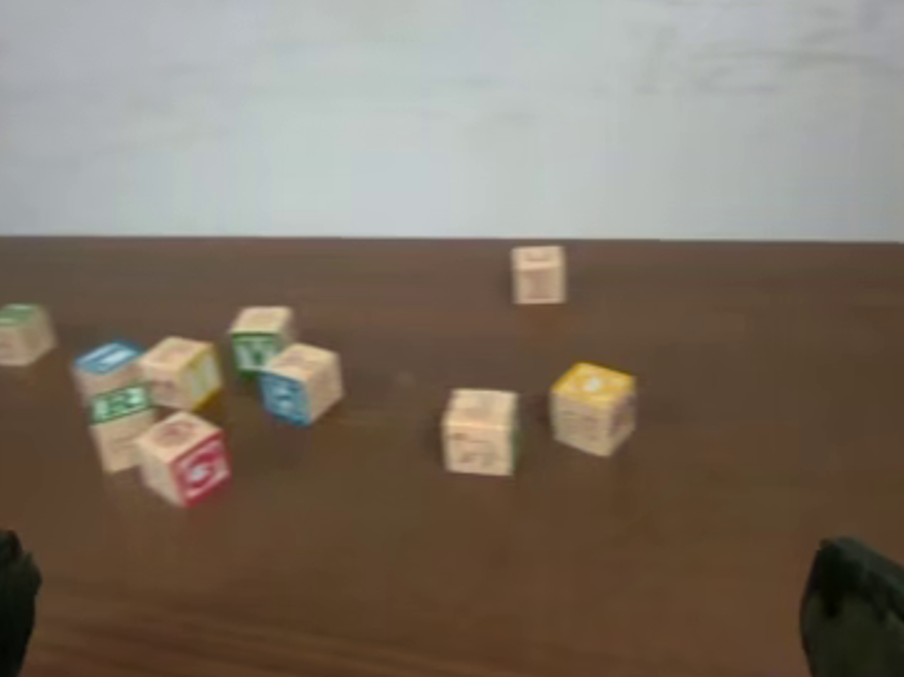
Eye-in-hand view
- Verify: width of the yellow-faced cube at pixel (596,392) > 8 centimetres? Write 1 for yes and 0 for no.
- 0
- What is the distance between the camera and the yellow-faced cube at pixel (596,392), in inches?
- About 15.5 inches
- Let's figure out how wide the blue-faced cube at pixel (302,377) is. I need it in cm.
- About 4.6 centimetres
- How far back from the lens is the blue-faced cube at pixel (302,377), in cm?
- About 43.2 centimetres
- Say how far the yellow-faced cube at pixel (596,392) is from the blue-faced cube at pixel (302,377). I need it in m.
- About 0.153 metres
